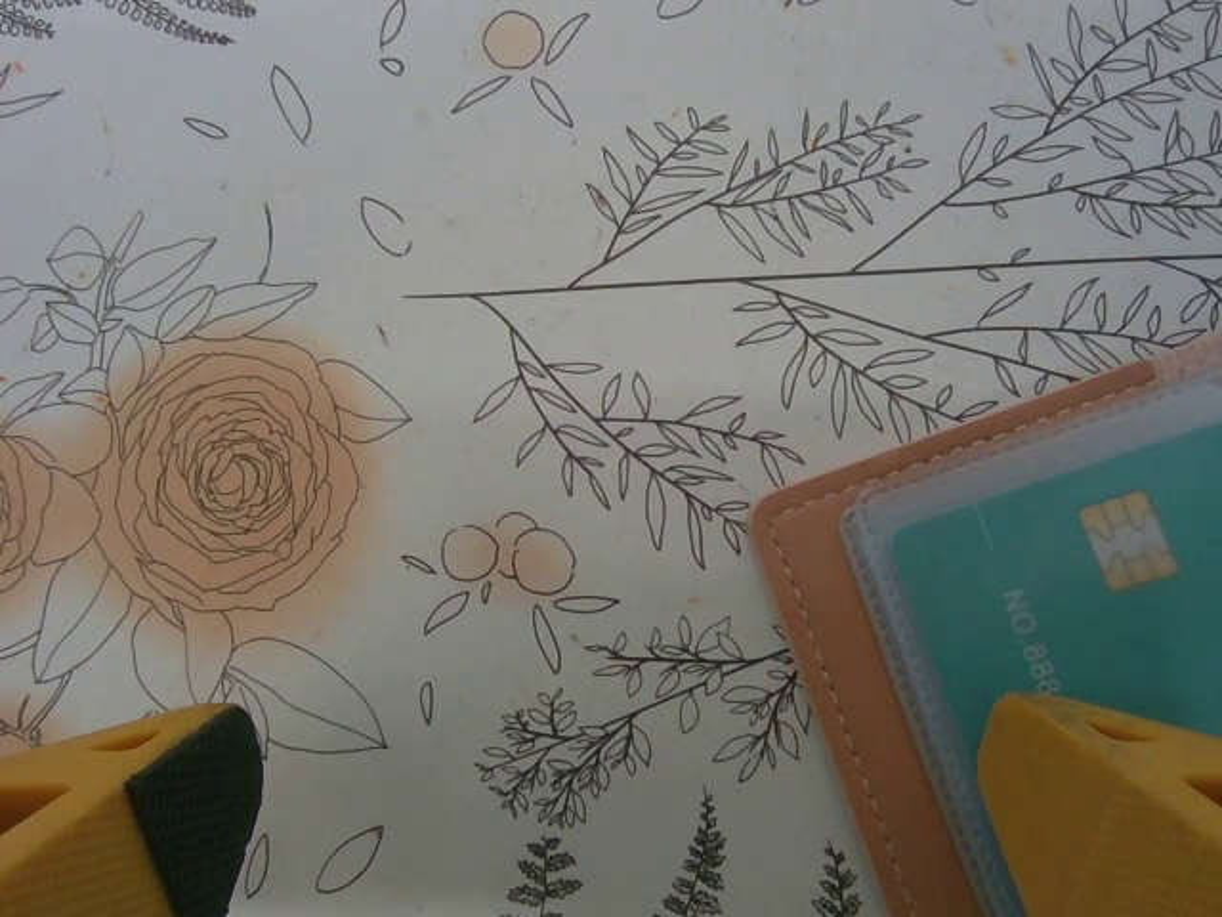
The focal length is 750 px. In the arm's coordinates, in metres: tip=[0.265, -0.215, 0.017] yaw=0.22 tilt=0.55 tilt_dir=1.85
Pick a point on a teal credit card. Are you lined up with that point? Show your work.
Teal credit card: at (1072, 583)
Spot straight below the gripper: (621, 718)
Gap right in the image ≈ 0.058 m
Gap up in the image ≈ 0.018 m
Image right, in the arm's axes = (cos(yaw), sin(yaw)) = (cos(0.22), sin(0.22)) = (0.976, 0.218)
Image up, in the arm's axes = (-sin(yaw), cos(yaw)) = (-0.218, 0.976)
Move = gap right * image right + gap up * image up = 0.058 * (0.976, 0.218) + 0.018 * (-0.218, 0.976) = (0.053, 0.030) m
Goal = tip + move = (0.265, -0.215) + (0.053, 0.030) = (0.318, -0.185) m
Distance to move = sqrt(0.053^2 + 0.030^2) = 0.061 m
Lined up (within 0.02 m)? 0.061 >= 0.02, so no
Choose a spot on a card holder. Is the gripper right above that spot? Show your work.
Card holder: at (804, 553)
Spot straight below the gripper: (621, 718)
Gap right in the image ≈ 0.026 m
Gap up in the image ≈ 0.022 m
Image right, in the arm's axes = (cos(yaw), sin(yaw)) = (cos(0.22), sin(0.22)) = (0.976, 0.218)
Image up, in the arm's axes = (-sin(yaw), cos(yaw)) = (-0.218, 0.976)
Move = gap right * image right + gap up * image up = 0.026 * (0.976, 0.218) + 0.022 * (-0.218, 0.976) = (0.021, 0.027) m
Goal = tip + move = (0.265, -0.215) + (0.021, 0.027) = (0.286, -0.188) m
Distance to move = sqrt(0.021^2 + 0.027^2) = 0.034 m
Lined up (within 0.02 m)? 0.034 >= 0.02, so no
